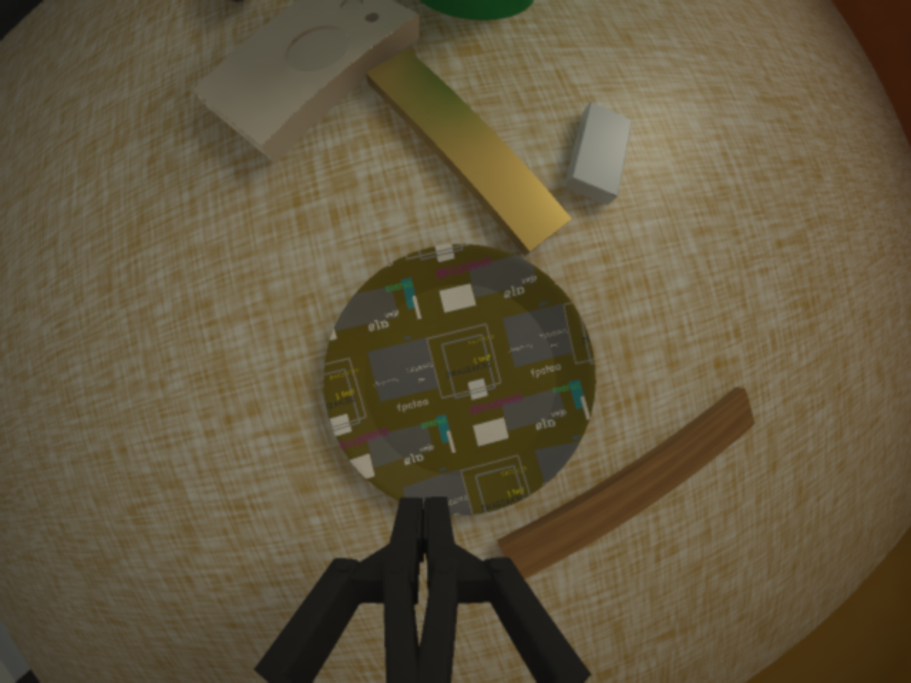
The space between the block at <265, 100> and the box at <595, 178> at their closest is 12 cm.
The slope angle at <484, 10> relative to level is 87°.
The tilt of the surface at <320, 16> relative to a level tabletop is 0°.
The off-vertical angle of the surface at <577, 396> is 60°.
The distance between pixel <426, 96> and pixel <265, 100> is 10 cm.
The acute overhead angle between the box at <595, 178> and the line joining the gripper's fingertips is 70°.
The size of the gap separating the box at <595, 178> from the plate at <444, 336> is 6 cm.
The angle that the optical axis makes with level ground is 86°.
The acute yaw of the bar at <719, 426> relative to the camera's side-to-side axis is 27°.
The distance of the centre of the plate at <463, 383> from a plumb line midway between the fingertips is 4 cm.
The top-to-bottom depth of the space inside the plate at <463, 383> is 1 cm.
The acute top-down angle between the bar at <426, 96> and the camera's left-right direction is 51°.
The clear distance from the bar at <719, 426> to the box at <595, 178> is 15 cm.
